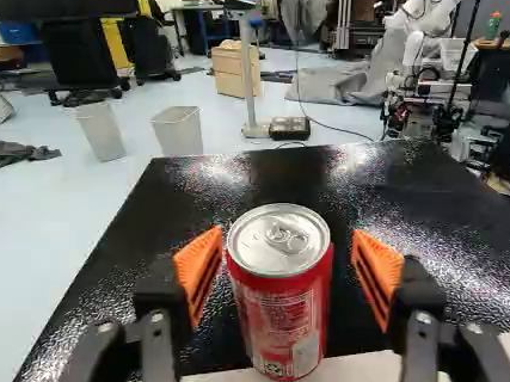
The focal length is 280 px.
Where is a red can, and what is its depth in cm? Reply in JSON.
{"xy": [282, 305], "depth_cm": 14.3}
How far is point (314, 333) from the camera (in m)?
0.17
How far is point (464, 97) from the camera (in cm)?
191.5
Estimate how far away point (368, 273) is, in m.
0.17
